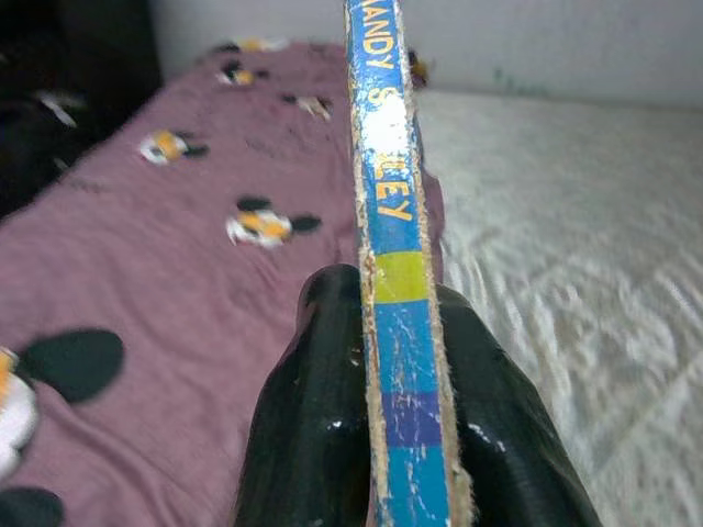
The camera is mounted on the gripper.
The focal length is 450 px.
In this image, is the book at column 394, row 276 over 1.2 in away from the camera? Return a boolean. True
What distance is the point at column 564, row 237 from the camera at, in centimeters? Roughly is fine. 68 cm.
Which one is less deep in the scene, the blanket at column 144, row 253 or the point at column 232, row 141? The blanket at column 144, row 253.
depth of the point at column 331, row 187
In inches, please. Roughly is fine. 29 in.
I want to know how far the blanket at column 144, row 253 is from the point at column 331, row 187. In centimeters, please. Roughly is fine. 30 cm.
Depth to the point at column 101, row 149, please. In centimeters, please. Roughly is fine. 82 cm.
